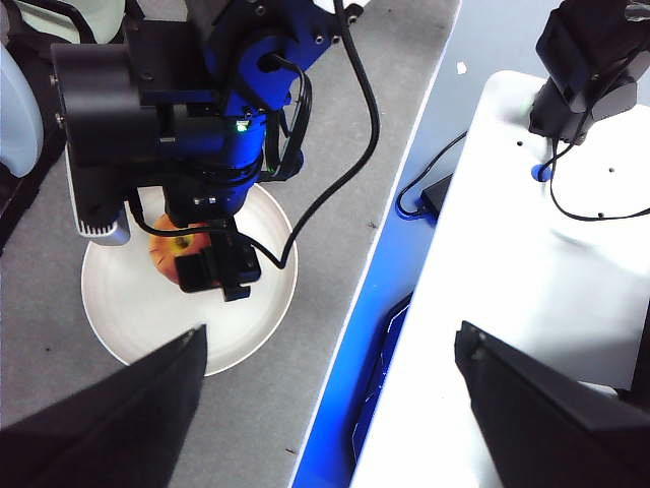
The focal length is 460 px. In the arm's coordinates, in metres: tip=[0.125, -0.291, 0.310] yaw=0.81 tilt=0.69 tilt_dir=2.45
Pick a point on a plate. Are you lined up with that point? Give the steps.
Plate: at (132, 315)
Going straight down, the gripper lands at: (354, 381)
Offset right in the image ≈ -0.204 m
Offset up in the image ≈ 0.061 m
Image right, in the arm's axes = (cos(yaw), sin(yaw)) = (cos(0.81), sin(0.81)) = (0.689, 0.724)
Image up, in the arm's axes = (-sin(yaw), cos(yaw)) = (-0.724, 0.689)
Move = offset right × image right + offset up × image up = -0.204 × (0.689, 0.724) + 0.061 × (-0.724, 0.689) = (-0.185, -0.106) m
Target = tip + move = (0.125, -0.291) + (-0.185, -0.106) = (-0.060, -0.397) m
Distance to move = √((-0.185)² + (-0.106)²) = 0.213 m
Lined up (within 0.02 m)? 0.213 ≥ 0.02, so no
